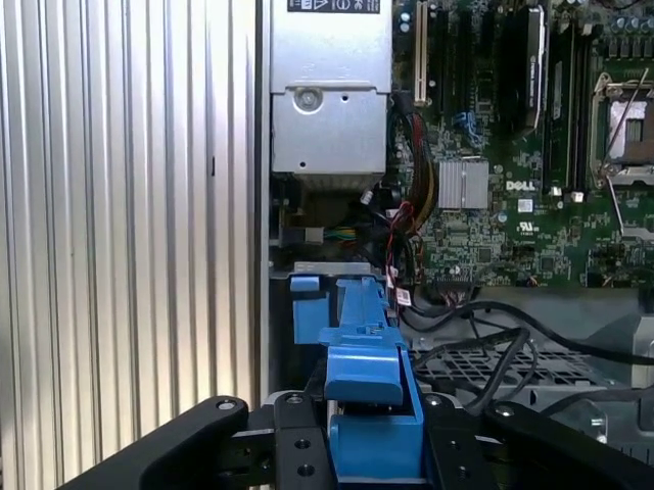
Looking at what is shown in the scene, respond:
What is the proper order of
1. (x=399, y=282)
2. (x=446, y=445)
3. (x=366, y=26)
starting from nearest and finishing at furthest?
(x=446, y=445) < (x=366, y=26) < (x=399, y=282)

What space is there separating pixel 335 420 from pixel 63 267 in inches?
14.71

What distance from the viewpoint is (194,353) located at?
38.4cm

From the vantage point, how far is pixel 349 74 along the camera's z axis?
8.54 inches

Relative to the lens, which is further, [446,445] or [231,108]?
[231,108]

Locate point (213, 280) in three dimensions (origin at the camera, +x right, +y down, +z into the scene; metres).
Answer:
(-0.107, 0.028, 0.381)

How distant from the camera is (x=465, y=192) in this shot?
1.177 feet

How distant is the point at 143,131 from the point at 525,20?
33.2cm

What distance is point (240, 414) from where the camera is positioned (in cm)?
10.2

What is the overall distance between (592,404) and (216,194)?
33.2cm

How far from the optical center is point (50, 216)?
0.38 meters

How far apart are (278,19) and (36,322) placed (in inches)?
14.08

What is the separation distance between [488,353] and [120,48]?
0.44 meters

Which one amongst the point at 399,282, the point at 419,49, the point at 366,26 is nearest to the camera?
the point at 366,26

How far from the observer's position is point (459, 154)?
0.36 metres

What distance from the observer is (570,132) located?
34.0cm

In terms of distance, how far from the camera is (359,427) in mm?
99

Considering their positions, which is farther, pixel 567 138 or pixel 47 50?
pixel 47 50

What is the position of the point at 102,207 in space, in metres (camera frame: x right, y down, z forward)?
(-0.209, -0.040, 0.375)

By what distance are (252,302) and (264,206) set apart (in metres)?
0.18

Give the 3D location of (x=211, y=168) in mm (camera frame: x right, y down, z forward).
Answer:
(-108, -76, 377)

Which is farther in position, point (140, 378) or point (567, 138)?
point (140, 378)

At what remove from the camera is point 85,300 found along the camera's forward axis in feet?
1.25
